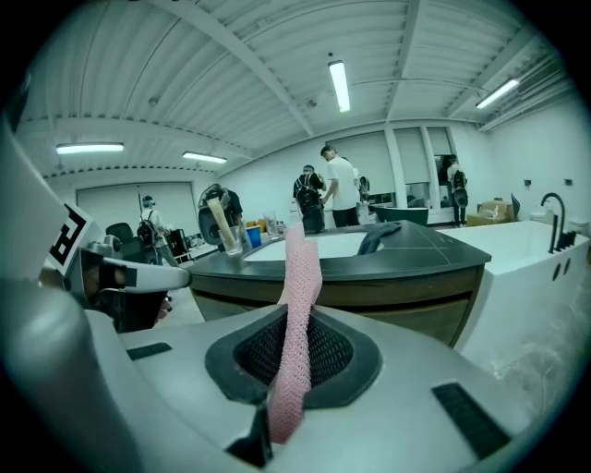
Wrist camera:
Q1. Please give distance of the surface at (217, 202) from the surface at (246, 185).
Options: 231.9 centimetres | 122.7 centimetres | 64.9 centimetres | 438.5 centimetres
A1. 438.5 centimetres

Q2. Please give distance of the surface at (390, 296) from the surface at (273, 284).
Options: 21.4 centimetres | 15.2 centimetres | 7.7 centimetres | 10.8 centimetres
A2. 21.4 centimetres

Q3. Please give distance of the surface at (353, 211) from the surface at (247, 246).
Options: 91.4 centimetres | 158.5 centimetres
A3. 158.5 centimetres

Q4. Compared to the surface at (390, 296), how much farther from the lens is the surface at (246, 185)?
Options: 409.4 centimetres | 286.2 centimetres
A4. 409.4 centimetres

